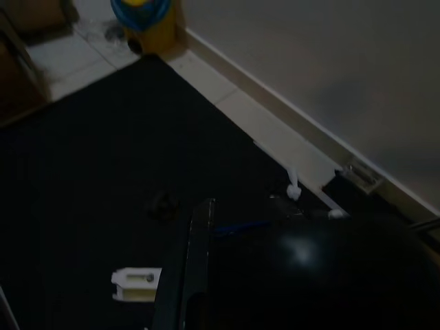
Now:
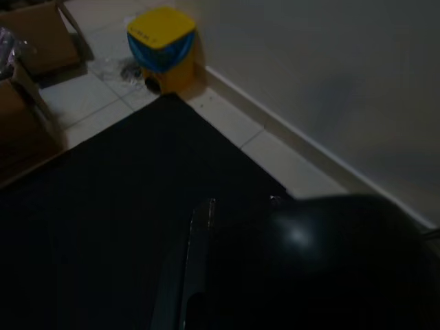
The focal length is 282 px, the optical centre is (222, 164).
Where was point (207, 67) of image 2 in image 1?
[187, 28]
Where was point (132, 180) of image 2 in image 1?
[110, 130]
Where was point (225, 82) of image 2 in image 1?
[204, 42]
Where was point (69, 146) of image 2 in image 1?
[52, 99]
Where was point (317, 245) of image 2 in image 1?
on the gripper
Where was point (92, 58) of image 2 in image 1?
[77, 19]
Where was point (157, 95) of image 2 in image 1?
[138, 56]
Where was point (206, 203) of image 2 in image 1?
on the gripper
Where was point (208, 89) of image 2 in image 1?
[188, 51]
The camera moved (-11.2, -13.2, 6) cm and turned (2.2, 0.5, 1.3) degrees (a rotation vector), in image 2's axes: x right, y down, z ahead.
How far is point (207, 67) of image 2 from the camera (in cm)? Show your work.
Match in image 1: (187, 28)
Lens distortion: small
Corrected for the turn = (187, 28) rotated by (-2.2, -0.5, -1.3) degrees = (182, 42)
Shift in x = 182 - 207 = -25 px
Pixels from centre = 182 - 222 = -40 px
Depth = (focal length × move right - pixels from centre × move ahead) / shift = (282 × (-11.2) - (-40) × 6) / (-25) = (-3158.4 - (-240)) / (-25) = -2918.4 / (-25) = 116.7 cm
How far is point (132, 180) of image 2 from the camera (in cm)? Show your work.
Match in image 1: (110, 130)
Lens distortion: small
Corrected for the turn = (110, 130) rotated by (-2.2, -0.5, -1.3) degrees = (107, 143)
Shift in y = 143 - 180 = -37 px
Pixels from centre = 143 - 164 = -21 px
Depth = (focal length × move down - pixels from centre × move ahead) / shift = (282 × (-13.2) - (-21) × 6) / (-37) = (-3722.4 - (-126)) / (-37) = -3596.4 / (-37) = 97.2 cm
